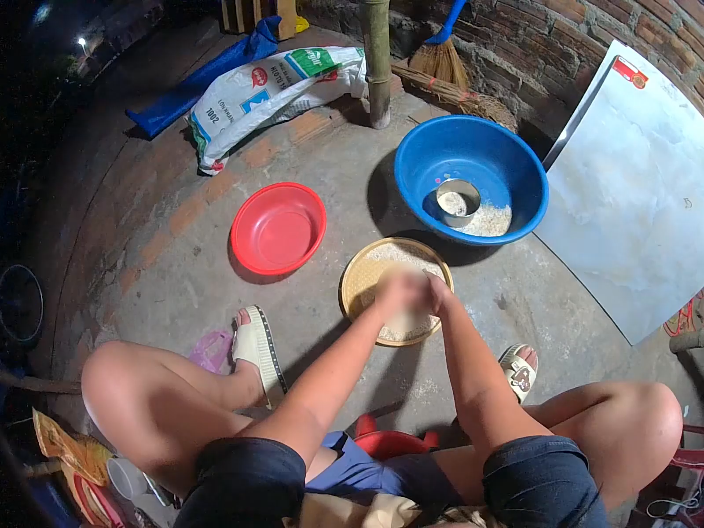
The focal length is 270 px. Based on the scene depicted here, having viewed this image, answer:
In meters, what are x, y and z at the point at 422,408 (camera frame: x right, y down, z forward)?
(0.159, 0.343, 0.562)

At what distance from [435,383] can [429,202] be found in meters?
0.481

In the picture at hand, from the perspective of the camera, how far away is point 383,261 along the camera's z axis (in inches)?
27.02

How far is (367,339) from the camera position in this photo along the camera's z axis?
43.1 centimetres

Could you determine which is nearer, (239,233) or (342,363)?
(342,363)

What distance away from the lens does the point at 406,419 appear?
1.828 ft

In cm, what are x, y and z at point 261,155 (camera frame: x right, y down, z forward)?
(-29.9, -34.5, 79.3)

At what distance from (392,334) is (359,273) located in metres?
0.175

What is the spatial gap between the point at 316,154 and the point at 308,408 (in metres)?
0.774

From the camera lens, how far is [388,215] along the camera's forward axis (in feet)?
2.441

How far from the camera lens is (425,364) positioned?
0.591 m

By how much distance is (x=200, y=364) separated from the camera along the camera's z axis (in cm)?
63.7

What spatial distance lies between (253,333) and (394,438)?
0.374 meters

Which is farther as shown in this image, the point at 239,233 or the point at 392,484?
the point at 239,233

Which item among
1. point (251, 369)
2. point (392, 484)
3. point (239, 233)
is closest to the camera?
point (392, 484)

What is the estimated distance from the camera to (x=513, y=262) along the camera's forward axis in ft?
2.096

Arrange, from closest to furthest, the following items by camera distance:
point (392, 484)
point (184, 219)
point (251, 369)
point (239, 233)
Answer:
point (392, 484)
point (251, 369)
point (239, 233)
point (184, 219)

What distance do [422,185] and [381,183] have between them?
120 mm

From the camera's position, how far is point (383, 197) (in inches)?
30.17

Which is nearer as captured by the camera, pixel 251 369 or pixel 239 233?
pixel 251 369

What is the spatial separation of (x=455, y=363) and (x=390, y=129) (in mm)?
778

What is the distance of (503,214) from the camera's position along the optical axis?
0.673m

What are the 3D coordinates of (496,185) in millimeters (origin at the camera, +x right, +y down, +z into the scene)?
(430, -239, 707)
